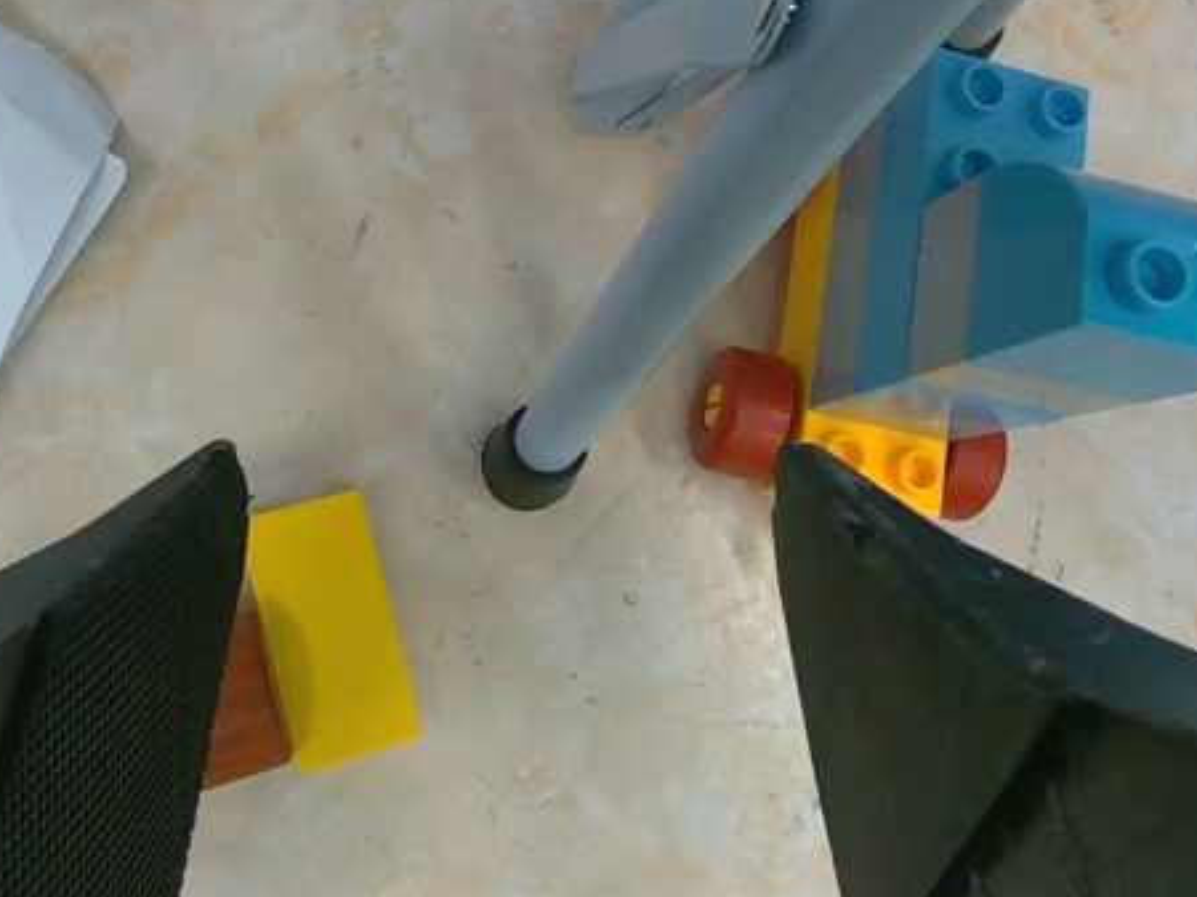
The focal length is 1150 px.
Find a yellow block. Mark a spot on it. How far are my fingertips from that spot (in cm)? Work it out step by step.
Where the fingertips would meet: pixel (510, 475), depth ≈ 14.9 cm
Yellow block: pixel (315, 570), depth ≈ 22.3 cm
Ahead = object depth - fingertip depth = 22.3 - 14.9 = 7.4 cm
Right of the fingertips ≈ -3.8 cm
Down from the fingertips ≈ 2.8 cm
Distance = sqrt(ahead^2 + right^2 + down^2) = sqrt(7.4^2 + (-3.8)^2 + 2.8^2) = 8.8 cm
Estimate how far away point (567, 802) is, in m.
0.236
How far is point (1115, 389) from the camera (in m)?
0.180
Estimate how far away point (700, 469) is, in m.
0.255
